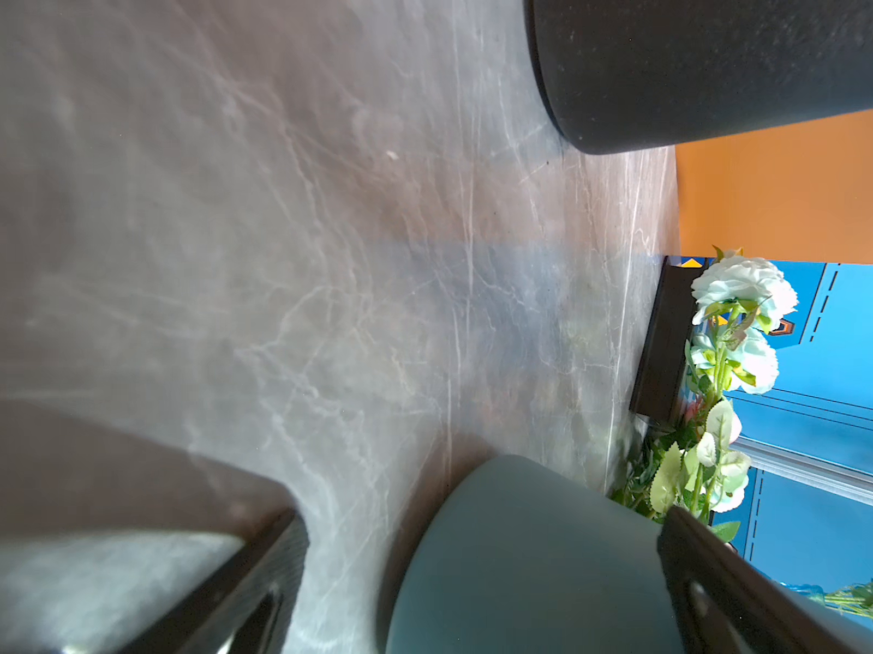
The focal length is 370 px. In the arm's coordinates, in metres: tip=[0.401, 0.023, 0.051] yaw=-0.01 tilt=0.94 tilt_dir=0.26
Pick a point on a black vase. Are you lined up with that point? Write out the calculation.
Black vase: at (653, 73)
Going straight down, the gripper lands at: (385, 466)
Gap right in the picture ≈ 0.091 m
Gap up in the picture ≈ 0.120 m
Picture right, in the arm's axes = (cos(yaw), sin(yaw)) = (cos(-0.01), sin(-0.01)) = (1.000, -0.010)
Picture up, in the arm's axes = (-sin(yaw), cos(yaw)) = (0.010, 1.000)
Move = gap right · picture right + gap up · picture up = 0.091 · (1.000, -0.010) + 0.120 · (0.010, 1.000) = (0.092, 0.119) m
Goal = tip + move = (0.401, 0.023) + (0.092, 0.119) = (0.493, 0.142) m
Length of the move = √(0.092² + 0.119²) = 0.150 m
Lined up (within 0.02 m)? 0.150 ≥ 0.02, so no
